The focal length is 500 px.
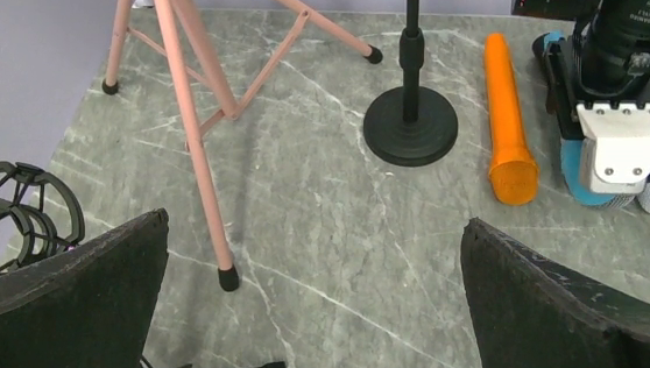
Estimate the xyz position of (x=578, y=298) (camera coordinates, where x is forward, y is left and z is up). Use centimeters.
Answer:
(8.7, -4.4, -2.0)

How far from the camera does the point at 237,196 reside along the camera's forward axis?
577 millimetres

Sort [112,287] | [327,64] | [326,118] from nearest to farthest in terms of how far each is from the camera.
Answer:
[112,287]
[326,118]
[327,64]

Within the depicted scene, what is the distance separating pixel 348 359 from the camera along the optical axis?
474mm

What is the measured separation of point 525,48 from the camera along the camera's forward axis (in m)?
0.635

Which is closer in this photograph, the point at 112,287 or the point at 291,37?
the point at 112,287

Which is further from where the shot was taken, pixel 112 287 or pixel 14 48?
pixel 14 48

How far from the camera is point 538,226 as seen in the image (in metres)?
0.514

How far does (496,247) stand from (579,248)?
0.440m

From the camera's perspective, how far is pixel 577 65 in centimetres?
41.3

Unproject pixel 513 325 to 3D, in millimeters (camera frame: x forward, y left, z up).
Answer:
(106, -40, -30)

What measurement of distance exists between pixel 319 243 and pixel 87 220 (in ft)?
0.897

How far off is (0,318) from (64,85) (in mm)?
669

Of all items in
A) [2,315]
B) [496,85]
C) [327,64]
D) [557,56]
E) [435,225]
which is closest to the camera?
[2,315]

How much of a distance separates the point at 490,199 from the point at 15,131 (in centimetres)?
54.8

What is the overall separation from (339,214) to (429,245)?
0.101m

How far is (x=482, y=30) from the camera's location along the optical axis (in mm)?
659

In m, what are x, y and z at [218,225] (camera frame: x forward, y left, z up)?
(0.487, 0.102, -0.039)

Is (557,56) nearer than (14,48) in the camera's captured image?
Yes

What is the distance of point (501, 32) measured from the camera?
25.76 inches

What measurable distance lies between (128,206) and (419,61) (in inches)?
14.40

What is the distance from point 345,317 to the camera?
19.45 inches

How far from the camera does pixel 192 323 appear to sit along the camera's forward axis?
1.671 feet
